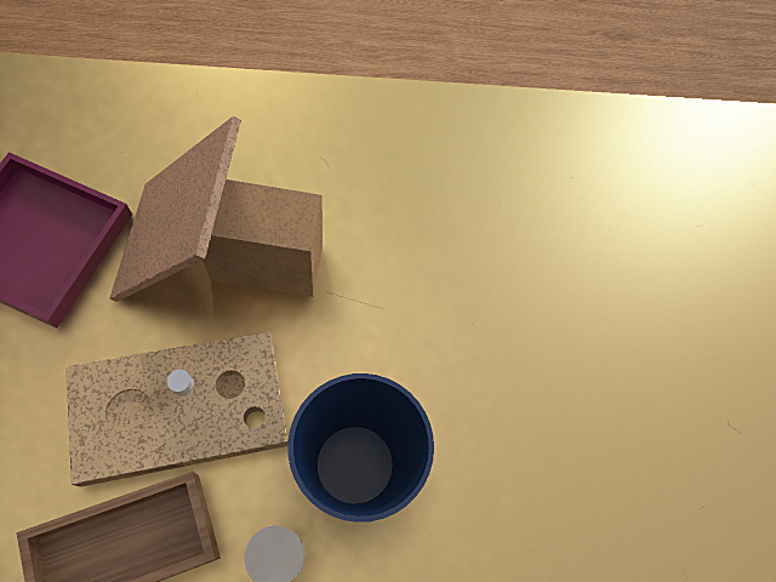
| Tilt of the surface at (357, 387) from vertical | 8 degrees |
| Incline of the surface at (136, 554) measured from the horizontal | 0 degrees |
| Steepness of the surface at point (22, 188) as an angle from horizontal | 0 degrees |
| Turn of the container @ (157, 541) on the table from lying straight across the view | 20 degrees |
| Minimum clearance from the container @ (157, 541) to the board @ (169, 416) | 0.3 in |
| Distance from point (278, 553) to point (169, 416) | 4.7 in |
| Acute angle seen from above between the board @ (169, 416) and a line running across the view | 12 degrees |
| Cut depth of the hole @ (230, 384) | 0.5 in |
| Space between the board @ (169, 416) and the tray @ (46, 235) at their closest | 1.4 in |
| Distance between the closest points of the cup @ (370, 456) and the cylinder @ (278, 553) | 0.9 in |
